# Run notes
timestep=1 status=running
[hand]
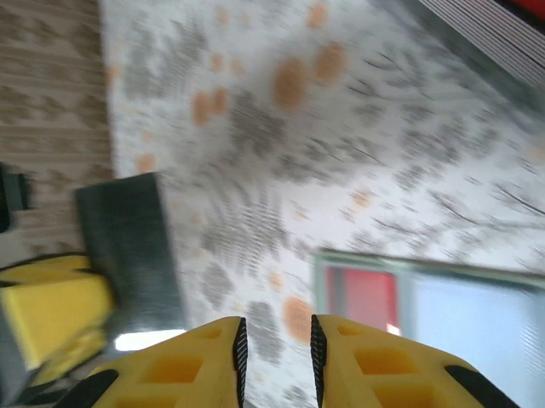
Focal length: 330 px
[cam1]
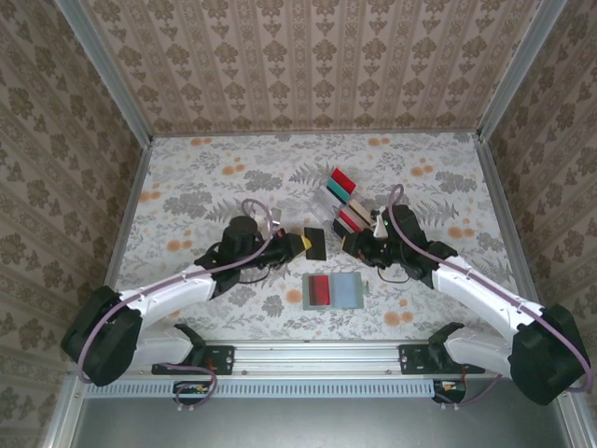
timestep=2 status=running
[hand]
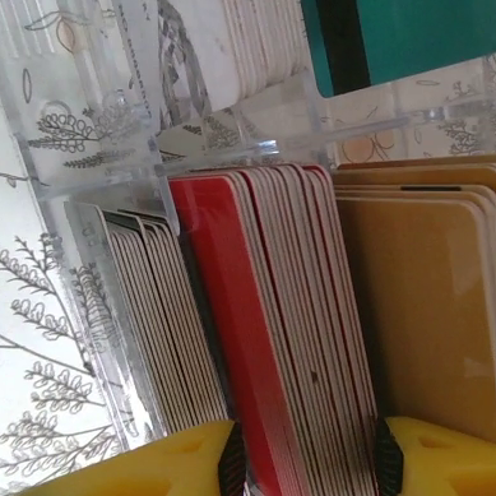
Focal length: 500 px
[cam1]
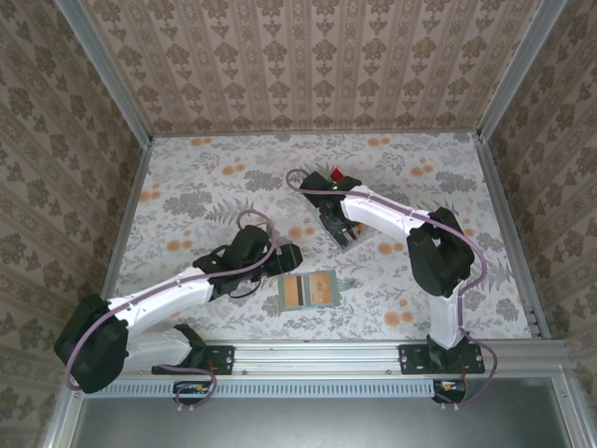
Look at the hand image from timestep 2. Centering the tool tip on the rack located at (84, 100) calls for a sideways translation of 61 millimetres to the left.
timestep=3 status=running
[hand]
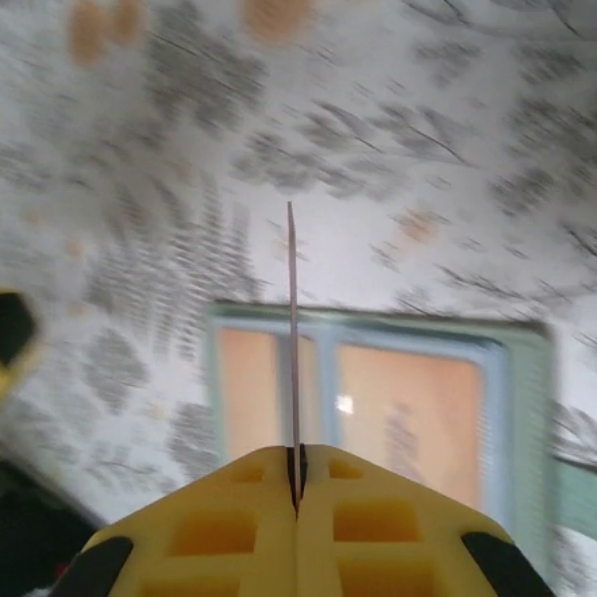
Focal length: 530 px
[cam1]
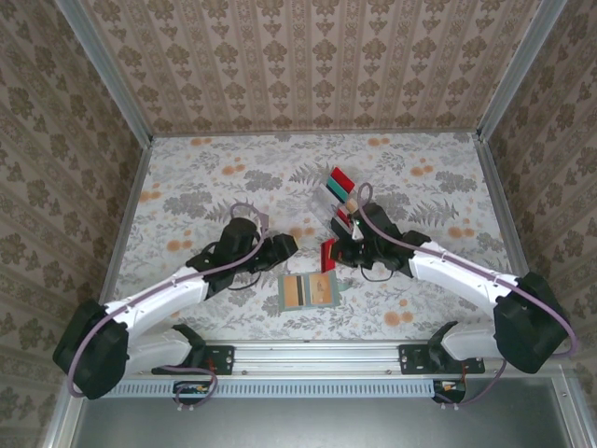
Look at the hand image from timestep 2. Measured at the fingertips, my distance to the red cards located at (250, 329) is 26 millimetres.
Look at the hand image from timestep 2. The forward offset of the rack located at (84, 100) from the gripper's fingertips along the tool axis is 71 millimetres.
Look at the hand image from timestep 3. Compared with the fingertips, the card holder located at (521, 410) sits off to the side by 75 millimetres to the right.
